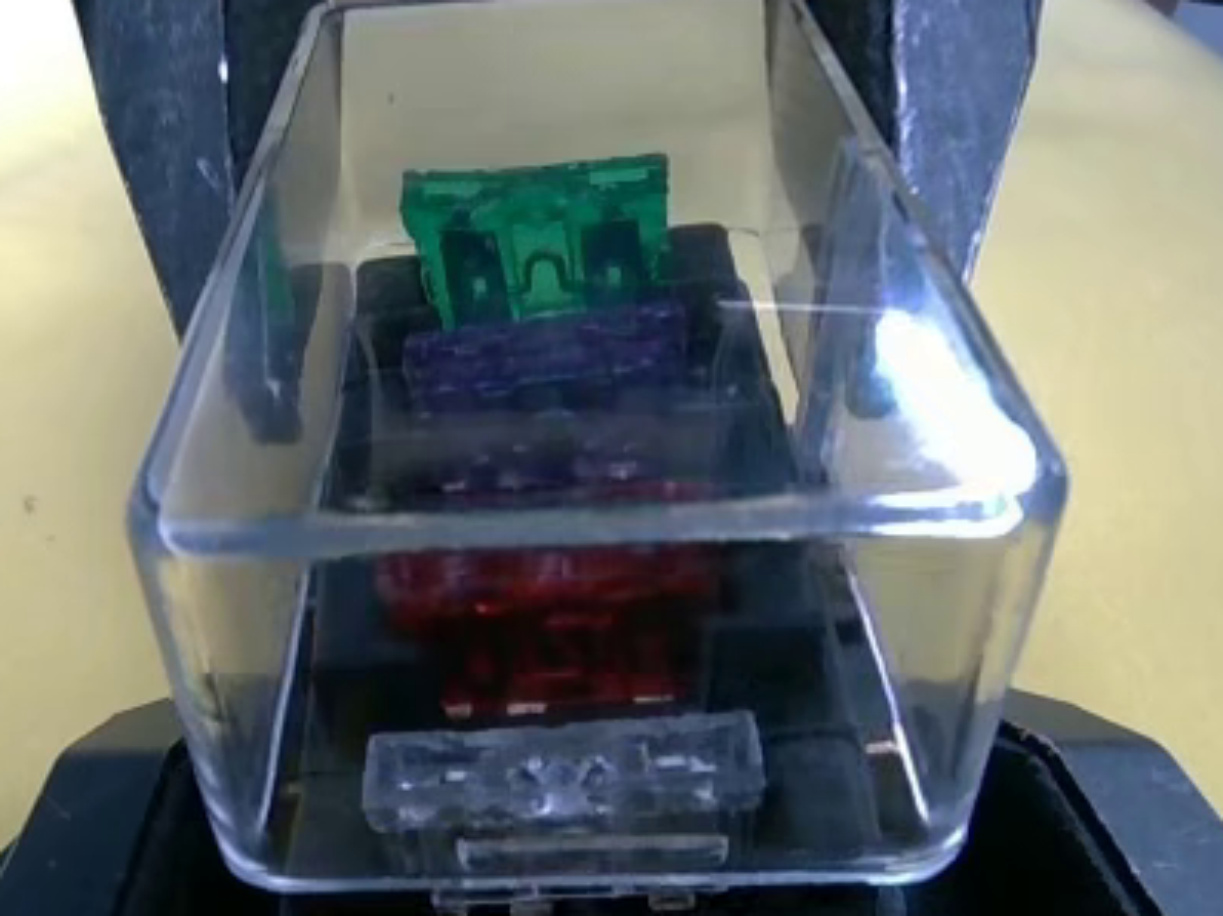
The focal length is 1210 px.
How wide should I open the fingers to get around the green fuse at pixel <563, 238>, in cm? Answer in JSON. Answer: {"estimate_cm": 1.0}
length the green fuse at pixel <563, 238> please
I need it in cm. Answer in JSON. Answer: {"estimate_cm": 1.8}
